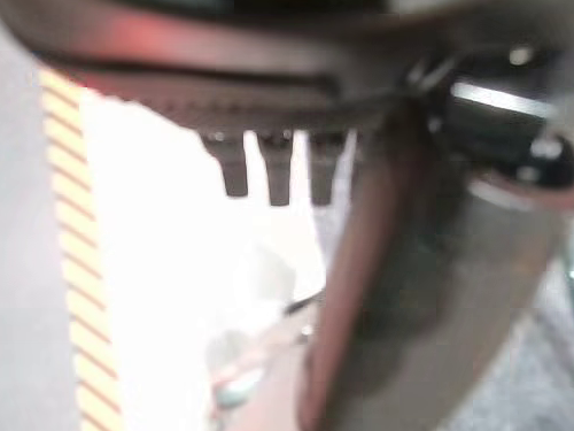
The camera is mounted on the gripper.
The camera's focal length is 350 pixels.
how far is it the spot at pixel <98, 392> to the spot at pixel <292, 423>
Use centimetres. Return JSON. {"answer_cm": 75.0}
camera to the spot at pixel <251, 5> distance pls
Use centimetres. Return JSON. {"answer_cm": 4.2}
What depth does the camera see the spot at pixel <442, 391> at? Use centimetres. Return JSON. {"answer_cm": 6.4}
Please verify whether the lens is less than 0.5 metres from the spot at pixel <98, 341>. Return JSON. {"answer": false}
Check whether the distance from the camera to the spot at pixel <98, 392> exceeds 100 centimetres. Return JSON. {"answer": false}
